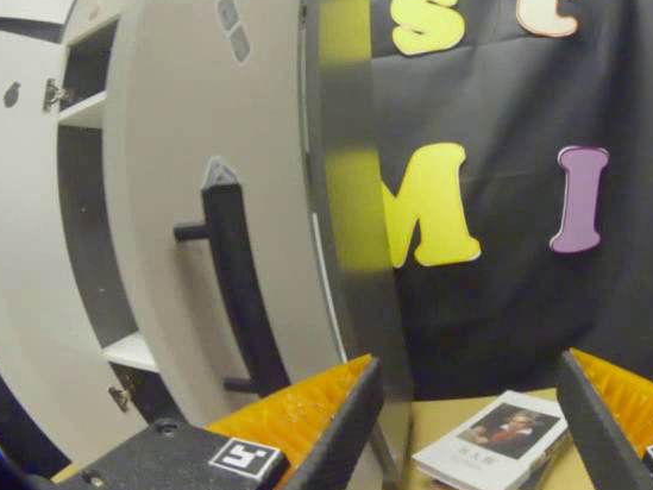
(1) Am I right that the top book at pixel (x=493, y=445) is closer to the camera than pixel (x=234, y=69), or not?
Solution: Nope.
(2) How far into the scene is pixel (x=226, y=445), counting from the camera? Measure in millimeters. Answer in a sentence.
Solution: Relative to the camera, pixel (x=226, y=445) sits at a depth of 87 mm.
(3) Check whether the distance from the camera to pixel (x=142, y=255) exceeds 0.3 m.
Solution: Nope.
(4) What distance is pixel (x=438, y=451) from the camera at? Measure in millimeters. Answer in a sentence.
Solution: From where the picture was taken, pixel (x=438, y=451) is about 471 mm away.
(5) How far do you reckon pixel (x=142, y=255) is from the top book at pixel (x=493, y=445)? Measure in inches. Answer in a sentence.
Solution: Going straight from pixel (x=142, y=255) to the top book at pixel (x=493, y=445) covers 20.9 in.
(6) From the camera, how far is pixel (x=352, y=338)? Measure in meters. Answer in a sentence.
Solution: The distance between the lens and pixel (x=352, y=338) is 0.402 m.
